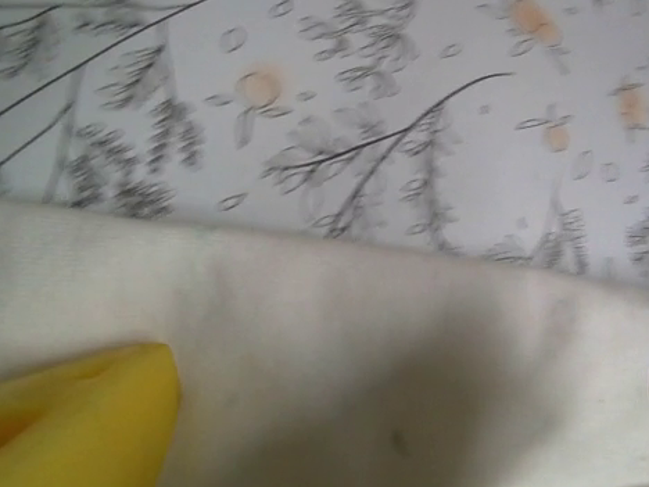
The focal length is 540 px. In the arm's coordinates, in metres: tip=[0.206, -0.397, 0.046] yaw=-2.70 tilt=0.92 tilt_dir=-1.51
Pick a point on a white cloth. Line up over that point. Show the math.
White cloth: at (351, 371)
Spot straight below the gripper: (368, 368)
Error right in the image ≈ -0.004 m
Error up in the image ≈ 0.000 m
Image right, in the arm's axes = (cos(yaw), sin(yaw)) = (cos(-2.70), sin(-2.70)) = (-0.904, -0.427)
Image up, in the arm's axes = (-sin(yaw), cos(yaw)) = (0.427, -0.904)
Move = error right · image right + error up · image up = -0.004 · (-0.904, -0.427) + 0.000 · (0.427, -0.904) = (0.004, 0.002) m
Target = tip + move = (0.206, -0.397) + (0.004, 0.002) = (0.210, -0.395) m
Length of the move = √(0.004² + 0.002²) = 0.004 m
Lined up to begin with (within 0.02 m)? 0.004 < 0.02, so yes
